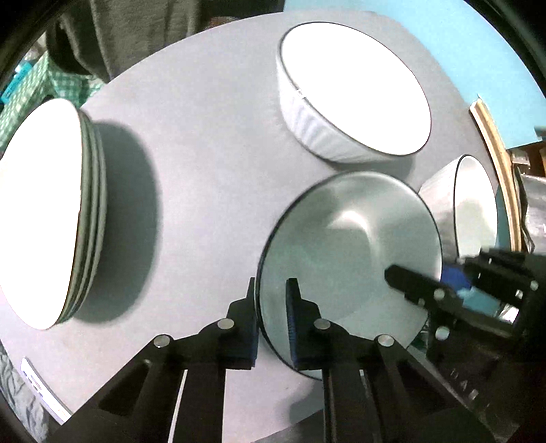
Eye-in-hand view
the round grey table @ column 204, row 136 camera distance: 145 mm
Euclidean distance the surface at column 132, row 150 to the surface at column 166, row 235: 77 mm
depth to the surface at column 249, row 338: 71 mm
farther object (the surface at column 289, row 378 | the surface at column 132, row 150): The surface at column 289, row 378
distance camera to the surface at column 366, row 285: 142 mm
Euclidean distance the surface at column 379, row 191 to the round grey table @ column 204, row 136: 132 mm
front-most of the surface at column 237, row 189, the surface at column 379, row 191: The surface at column 379, row 191
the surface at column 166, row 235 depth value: 139 mm
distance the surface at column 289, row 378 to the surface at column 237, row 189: 168 mm
